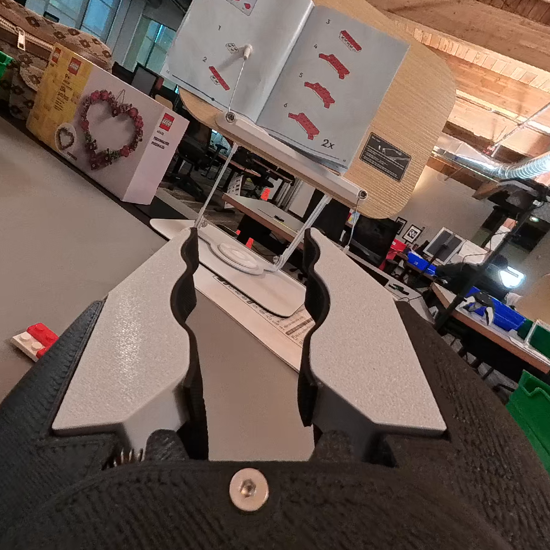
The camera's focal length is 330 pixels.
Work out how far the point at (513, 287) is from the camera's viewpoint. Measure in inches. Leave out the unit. 117.3
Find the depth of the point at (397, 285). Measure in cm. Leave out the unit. 195.0
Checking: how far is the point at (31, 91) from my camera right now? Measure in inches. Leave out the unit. 20.2
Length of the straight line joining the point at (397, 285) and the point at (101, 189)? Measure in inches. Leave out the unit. 70.1
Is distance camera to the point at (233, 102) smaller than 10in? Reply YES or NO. NO
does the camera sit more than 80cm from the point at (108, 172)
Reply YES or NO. NO
